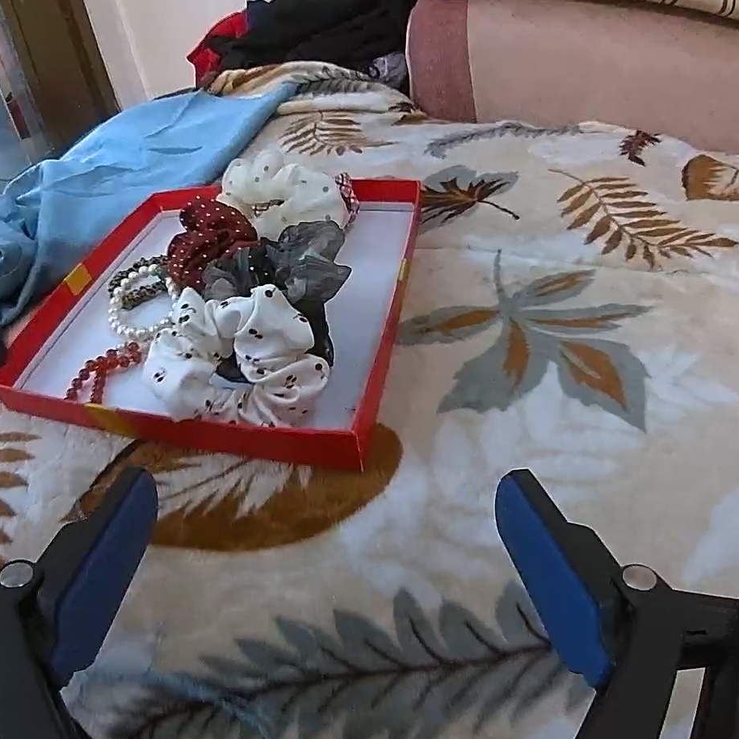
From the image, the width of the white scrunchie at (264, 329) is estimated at 59 mm.
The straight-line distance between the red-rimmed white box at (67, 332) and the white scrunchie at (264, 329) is 221 mm.
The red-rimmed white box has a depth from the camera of 353 mm.
